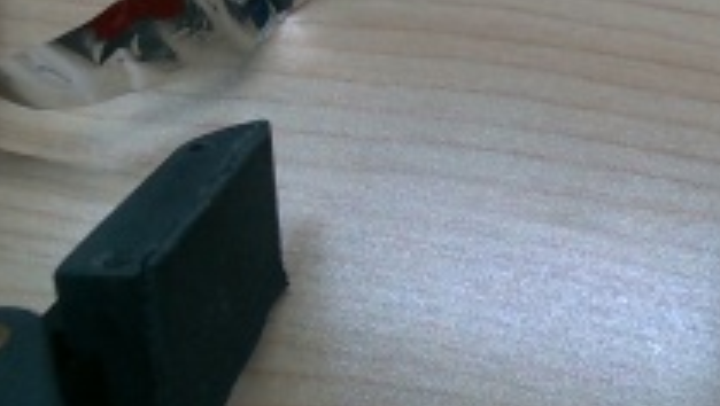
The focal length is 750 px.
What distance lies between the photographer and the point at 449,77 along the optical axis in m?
0.12

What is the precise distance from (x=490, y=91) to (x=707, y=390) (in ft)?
0.18

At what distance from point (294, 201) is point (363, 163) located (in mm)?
12

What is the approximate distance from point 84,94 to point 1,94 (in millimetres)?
10

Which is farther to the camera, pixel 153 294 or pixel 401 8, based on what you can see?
pixel 401 8

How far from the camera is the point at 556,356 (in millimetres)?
102

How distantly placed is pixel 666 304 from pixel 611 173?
21mm

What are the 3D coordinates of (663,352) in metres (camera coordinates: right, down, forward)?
(0.041, 0.021, 0.099)

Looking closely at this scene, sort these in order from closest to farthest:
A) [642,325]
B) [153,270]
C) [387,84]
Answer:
1. [153,270]
2. [642,325]
3. [387,84]

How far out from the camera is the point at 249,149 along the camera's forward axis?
0.08m

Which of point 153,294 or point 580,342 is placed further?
point 580,342

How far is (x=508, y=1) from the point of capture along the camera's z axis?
4.86 inches

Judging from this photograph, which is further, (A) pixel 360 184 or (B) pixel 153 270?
(A) pixel 360 184

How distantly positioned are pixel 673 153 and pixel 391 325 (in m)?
0.05

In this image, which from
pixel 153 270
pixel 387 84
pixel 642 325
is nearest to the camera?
pixel 153 270

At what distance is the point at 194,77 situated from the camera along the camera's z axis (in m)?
0.13

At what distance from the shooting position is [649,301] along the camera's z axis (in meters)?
0.10

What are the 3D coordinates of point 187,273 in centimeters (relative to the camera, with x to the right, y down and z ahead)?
(-1.5, 0.6, 7.2)

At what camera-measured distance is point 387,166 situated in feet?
0.38

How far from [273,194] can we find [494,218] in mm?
36

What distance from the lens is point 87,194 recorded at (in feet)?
0.39

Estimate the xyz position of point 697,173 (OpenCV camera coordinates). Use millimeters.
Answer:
(51, -4, 108)

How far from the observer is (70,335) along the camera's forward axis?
0.227 ft
